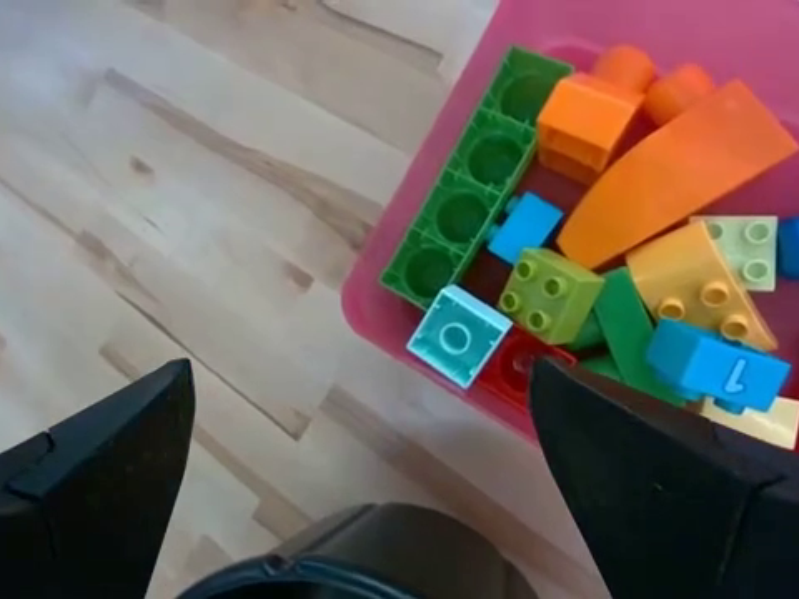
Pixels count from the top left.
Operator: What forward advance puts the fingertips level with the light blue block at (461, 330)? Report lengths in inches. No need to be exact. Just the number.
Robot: 5
